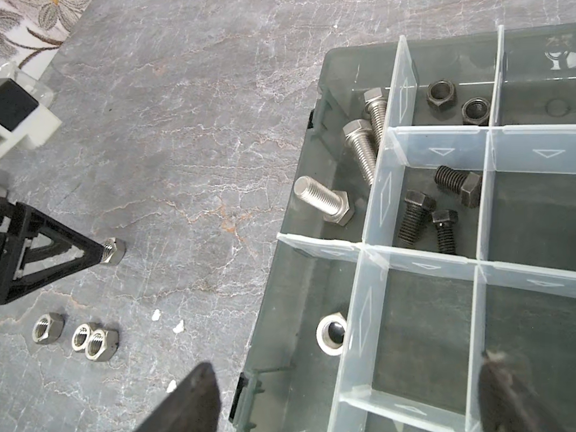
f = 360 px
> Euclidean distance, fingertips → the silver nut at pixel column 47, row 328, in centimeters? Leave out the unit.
38
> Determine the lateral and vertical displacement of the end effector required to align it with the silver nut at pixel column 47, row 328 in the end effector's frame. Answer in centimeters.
left: 28 and down: 18
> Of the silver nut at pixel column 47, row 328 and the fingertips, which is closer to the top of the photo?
the silver nut at pixel column 47, row 328
